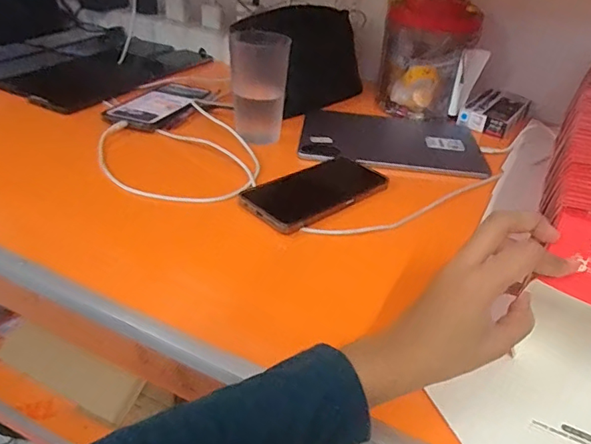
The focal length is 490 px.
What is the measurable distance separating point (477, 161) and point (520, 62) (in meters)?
0.318

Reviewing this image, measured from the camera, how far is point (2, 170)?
52.82 inches

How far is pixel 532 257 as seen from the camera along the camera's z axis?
0.268 m

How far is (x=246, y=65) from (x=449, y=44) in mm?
320

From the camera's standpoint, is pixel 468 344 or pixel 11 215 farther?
pixel 11 215

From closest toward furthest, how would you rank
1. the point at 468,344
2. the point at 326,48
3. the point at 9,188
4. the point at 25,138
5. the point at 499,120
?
the point at 468,344 < the point at 499,120 < the point at 326,48 < the point at 25,138 < the point at 9,188

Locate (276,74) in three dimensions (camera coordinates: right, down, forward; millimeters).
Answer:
(-23, -184, 611)

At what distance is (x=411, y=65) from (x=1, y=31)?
734mm

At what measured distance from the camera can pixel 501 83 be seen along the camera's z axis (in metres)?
0.857

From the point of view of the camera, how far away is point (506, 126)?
0.713 meters

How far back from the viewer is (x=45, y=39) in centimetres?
94.4

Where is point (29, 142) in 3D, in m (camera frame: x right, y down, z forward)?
(-0.676, -0.204, 1.292)

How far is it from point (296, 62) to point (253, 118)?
20.1cm

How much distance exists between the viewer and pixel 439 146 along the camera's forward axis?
0.673 meters

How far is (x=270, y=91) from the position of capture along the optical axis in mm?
620

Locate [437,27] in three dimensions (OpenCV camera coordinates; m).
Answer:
(0.208, -0.285, 0.701)

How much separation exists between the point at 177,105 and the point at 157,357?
42.8cm

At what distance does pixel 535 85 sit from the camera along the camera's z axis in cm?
84.3

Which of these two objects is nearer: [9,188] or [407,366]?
[407,366]

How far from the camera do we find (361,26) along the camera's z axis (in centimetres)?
89.9

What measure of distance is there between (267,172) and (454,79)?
0.332 m

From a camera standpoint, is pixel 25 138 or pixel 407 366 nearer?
pixel 407 366

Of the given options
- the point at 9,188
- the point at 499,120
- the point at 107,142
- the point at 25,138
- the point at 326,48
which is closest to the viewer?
the point at 107,142
